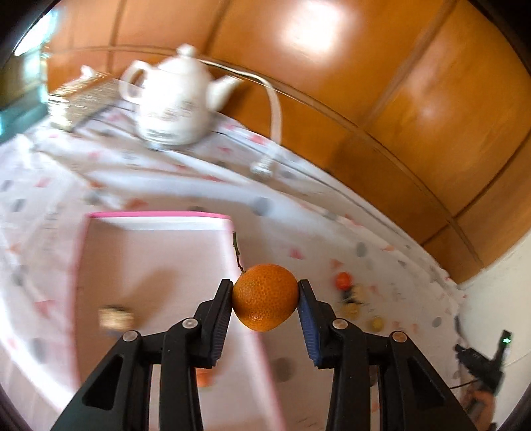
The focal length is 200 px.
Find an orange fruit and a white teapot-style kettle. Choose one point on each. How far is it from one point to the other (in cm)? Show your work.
Orange fruit: pixel (264, 292), depth ≈ 9.6 cm
White teapot-style kettle: pixel (178, 99), depth ≈ 26.8 cm
Offset across the image ≈ 28.9 cm
Depth offset = 26.8 − 9.6 = 17.2 cm
Total distance = √(offset across the image² + depth offset²) = √(28.9² + 17.2²) = 33.6 cm
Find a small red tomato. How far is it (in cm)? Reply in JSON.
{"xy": [343, 280], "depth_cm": 29.8}
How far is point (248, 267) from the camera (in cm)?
26.6
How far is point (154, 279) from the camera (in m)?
0.205
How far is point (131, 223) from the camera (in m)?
0.218
